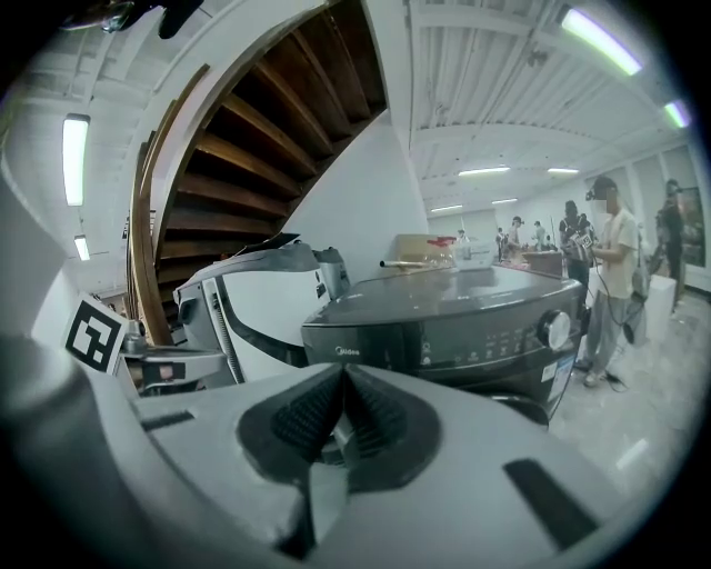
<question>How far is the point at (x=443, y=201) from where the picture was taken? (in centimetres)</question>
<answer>Approximately 397.7 cm.</answer>
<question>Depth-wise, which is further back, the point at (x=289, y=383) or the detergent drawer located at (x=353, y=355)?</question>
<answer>Looks like the detergent drawer located at (x=353, y=355).</answer>
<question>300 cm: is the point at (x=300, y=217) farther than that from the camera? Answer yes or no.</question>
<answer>No</answer>
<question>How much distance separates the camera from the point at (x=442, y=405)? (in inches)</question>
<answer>That's 2.2 in.</answer>
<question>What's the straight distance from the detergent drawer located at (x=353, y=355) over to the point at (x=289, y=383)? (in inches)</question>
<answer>The distance is about 8.9 in.</answer>
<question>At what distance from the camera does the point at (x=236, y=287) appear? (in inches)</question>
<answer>Looks like 19.9 in.</answer>
